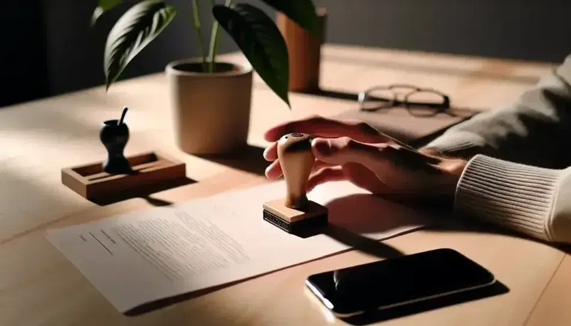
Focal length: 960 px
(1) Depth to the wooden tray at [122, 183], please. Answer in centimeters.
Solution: 89.0 cm from the camera.
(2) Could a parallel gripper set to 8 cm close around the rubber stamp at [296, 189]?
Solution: yes
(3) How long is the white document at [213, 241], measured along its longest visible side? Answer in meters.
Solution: Somewhere around 0.278 m.
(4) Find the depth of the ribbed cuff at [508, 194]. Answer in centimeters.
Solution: It's about 83.5 cm away.
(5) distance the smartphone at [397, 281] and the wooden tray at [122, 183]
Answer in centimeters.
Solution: That's roughly 30.3 cm.
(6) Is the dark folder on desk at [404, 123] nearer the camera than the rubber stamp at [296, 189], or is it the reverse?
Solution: Closer: the rubber stamp
